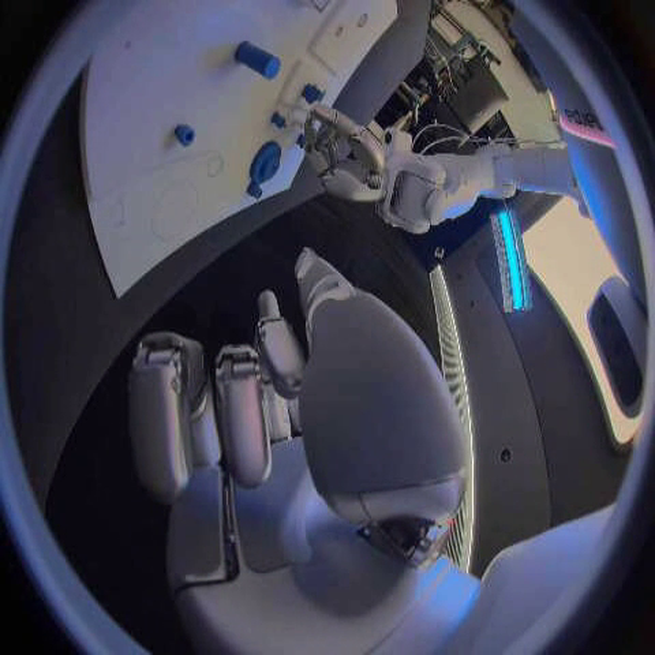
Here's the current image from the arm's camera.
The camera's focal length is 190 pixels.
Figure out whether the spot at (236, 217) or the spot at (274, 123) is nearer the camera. spot at (274, 123)
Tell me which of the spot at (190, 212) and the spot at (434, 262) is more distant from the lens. spot at (434, 262)
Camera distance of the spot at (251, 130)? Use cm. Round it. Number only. 17
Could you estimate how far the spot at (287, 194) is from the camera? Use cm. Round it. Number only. 43
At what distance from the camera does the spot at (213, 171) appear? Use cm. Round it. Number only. 17
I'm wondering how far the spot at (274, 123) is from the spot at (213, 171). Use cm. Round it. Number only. 10
